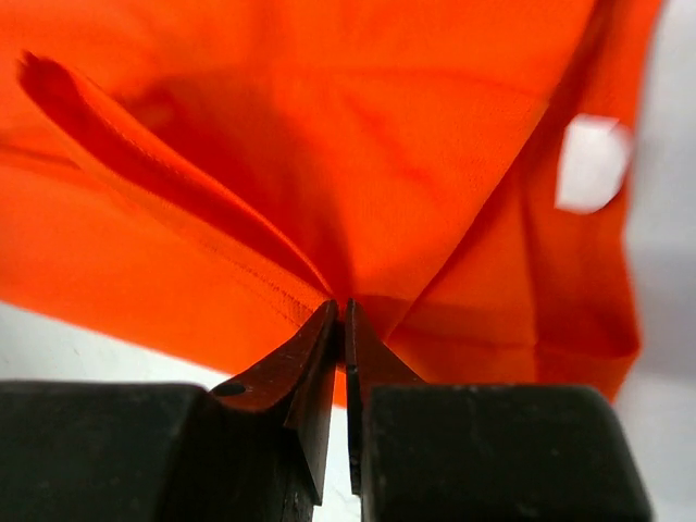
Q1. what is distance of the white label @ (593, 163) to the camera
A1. 128 millimeters

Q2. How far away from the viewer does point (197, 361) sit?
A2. 242 millimeters

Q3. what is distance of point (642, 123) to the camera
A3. 128 millimeters

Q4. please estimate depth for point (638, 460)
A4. 159 millimeters

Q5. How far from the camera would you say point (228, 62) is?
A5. 175 millimeters

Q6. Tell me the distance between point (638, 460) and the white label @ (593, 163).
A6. 114 millimeters

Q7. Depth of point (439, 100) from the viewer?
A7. 144 millimeters

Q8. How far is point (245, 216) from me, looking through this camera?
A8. 175 millimeters

